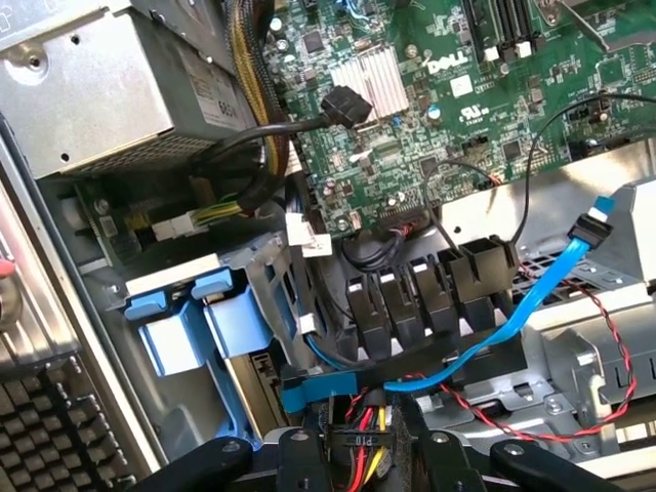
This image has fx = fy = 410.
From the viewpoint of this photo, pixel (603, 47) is 22cm away.
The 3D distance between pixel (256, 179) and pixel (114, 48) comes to 10cm.
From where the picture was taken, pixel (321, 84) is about 28cm away.
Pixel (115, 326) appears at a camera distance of 18cm.
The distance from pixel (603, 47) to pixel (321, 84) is 17cm.
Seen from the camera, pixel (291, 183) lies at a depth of 25cm.
